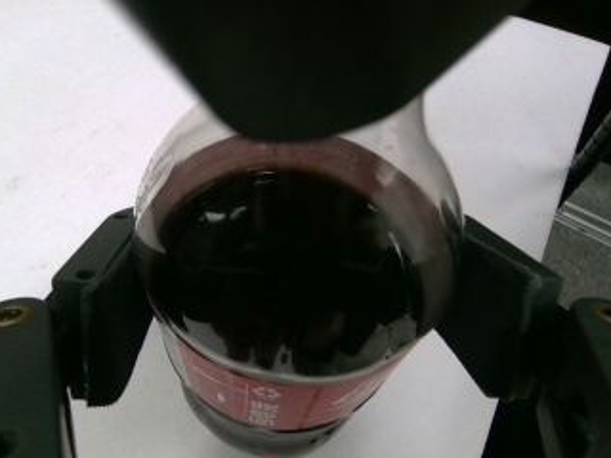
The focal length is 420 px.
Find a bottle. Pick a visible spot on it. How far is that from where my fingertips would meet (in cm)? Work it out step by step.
Where the fingertips would meet: at (293, 236), depth: about 11.2 cm
Bottle: at (298, 233), depth: about 6.6 cm
Ahead = object depth - fingertip depth = 6.6 - 11.2 = -4.6 cm
Right of the fingertips: about -0.3 cm
Down from the fingertips: about -0.1 cm
Straight-line distance = sqrt(ahead^2 + right^2 + down^2) = sqrt((-4.6)^2 + (-0.3)^2 + (-0.1)^2) = 4.6 cm
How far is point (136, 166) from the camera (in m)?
0.257
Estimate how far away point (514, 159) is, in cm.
27.2
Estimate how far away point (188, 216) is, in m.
0.071
